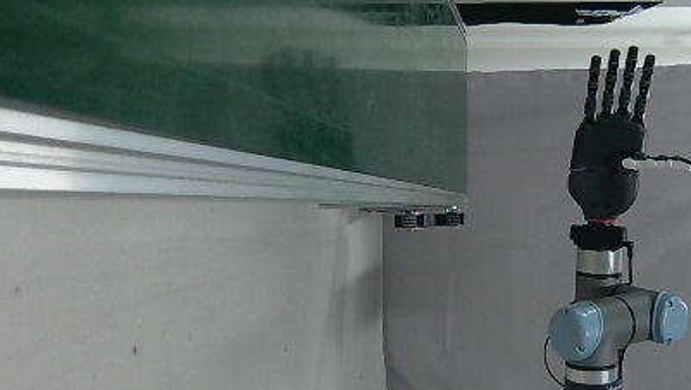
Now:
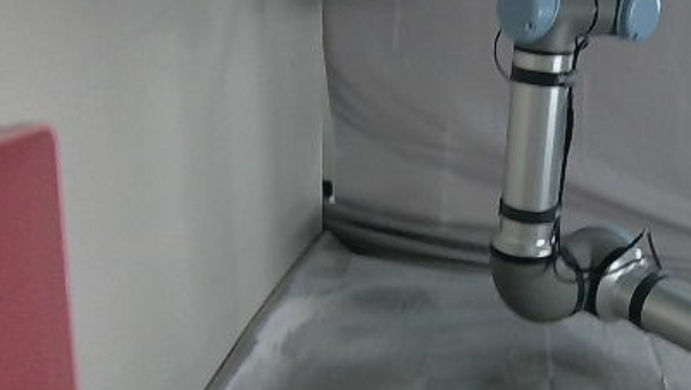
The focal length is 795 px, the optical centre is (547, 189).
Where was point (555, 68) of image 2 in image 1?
[604, 380]
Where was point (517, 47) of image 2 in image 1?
[569, 364]
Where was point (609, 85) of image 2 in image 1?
[646, 365]
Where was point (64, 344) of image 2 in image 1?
out of view
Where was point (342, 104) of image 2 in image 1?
out of view
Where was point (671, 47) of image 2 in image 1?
out of view
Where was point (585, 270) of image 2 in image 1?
out of view
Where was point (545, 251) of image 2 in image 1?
out of view
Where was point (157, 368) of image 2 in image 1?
out of view
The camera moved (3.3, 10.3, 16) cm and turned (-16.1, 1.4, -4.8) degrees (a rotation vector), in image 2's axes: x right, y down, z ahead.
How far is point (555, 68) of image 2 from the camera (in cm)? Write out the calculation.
In image 1: (604, 380)
Lens distortion: small
Corrected for the turn = (604, 380) rotated by (16.1, -1.4, 4.8) degrees = (577, 156)
Shift in y = 156 − 68 = 88 px
Pixels from centre = 156 − 189 = -33 px
Depth = (focal length × move down − pixels from centre × move ahead) ÷ shift = (795 × 10.3 − (-33) × 16) ÷ 88 = (8188.5 − (-528)) ÷ 88 = 8716.5 ÷ 88 = 99.1 cm
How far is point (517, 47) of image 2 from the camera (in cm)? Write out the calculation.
In image 1: (569, 364)
Lens distortion: small
Corrected for the turn = (569, 364) rotated by (16.1, -1.4, 4.8) degrees = (544, 138)
Shift in y = 138 − 47 = 91 px
Pixels from centre = 138 − 189 = -51 px
Depth = (focal length × move down − pixels from centre × move ahead) ÷ shift = (795 × 10.3 − (-51) × 16) ÷ 91 = (8188.5 − (-816)) ÷ 91 = 9004.5 ÷ 91 = 99.0 cm
